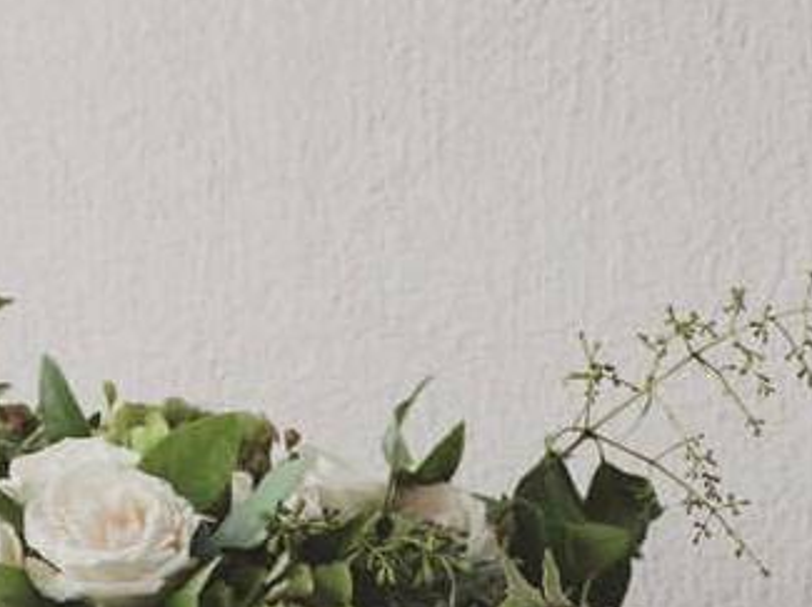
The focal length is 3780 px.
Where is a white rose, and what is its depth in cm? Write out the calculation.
Position in the image: (101, 525)
Endpoints: (21, 455), (171, 585)
Apparent size = sqrt((171 - 21)^2 + (585 - 455)^2) = 198 px
Physical size: about 7.3 cm
Distance from the camera = focal length * physical size / apparent size = 3780 * 7.3 / 198 = 139.4 cm
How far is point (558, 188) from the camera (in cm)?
180.5
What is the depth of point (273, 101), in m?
1.85
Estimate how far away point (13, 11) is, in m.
1.89
